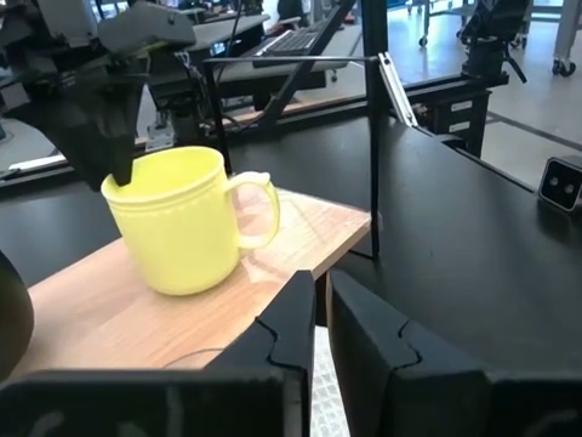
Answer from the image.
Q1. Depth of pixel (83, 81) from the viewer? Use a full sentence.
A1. The distance between the lens and pixel (83, 81) is 9.6in.

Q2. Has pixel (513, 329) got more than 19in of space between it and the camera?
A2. no

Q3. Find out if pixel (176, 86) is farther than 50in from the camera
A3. no

